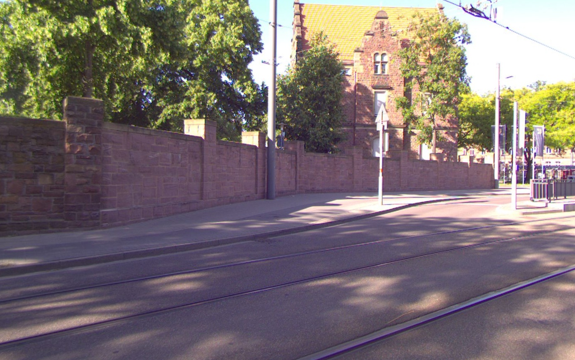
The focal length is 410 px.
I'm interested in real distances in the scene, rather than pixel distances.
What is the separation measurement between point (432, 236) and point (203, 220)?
18.0 ft

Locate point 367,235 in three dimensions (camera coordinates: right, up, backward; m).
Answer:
(1.82, -1.22, -9.45)

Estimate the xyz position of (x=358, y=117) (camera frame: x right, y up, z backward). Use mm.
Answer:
(7483, 6360, -43455)

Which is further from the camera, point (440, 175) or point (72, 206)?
point (440, 175)

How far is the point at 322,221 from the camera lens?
11392mm

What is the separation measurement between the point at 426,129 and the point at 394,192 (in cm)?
1894

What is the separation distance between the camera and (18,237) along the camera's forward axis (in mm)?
7619

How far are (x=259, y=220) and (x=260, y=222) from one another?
1.12 feet

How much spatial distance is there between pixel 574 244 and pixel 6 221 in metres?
11.6

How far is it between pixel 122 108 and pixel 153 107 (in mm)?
2668

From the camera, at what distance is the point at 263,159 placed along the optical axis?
693 inches

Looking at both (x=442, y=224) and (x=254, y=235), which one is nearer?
(x=254, y=235)

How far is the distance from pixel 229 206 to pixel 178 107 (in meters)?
20.7

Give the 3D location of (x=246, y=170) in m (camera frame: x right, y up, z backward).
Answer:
(-1.61, 0.37, -16.02)

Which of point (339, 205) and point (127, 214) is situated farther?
point (339, 205)

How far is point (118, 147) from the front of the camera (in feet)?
31.2

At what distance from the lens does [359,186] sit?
2494 centimetres

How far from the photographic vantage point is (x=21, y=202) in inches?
322

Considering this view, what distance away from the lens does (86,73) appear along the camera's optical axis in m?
17.2

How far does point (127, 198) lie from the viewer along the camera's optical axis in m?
9.86

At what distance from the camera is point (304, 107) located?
96.0ft

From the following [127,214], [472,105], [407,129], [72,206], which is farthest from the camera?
[472,105]

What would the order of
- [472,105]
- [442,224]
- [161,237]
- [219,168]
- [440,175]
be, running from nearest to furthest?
[161,237] → [442,224] → [219,168] → [440,175] → [472,105]
